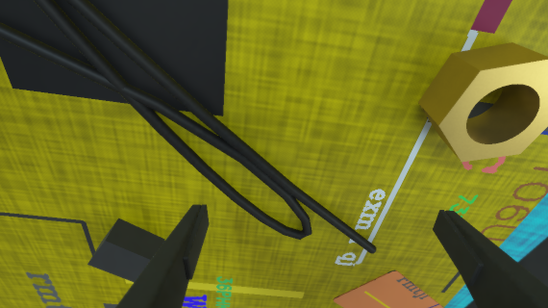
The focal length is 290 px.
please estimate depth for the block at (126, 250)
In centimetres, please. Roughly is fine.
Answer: About 16 cm from the camera.
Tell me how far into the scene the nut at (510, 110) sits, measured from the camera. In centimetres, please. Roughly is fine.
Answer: Close to 12 cm.
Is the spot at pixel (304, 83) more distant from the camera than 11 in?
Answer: No
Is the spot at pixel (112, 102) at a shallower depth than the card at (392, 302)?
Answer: Yes
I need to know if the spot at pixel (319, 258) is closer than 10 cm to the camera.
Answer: No
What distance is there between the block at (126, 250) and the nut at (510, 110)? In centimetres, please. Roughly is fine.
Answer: Best guess: 19 cm.
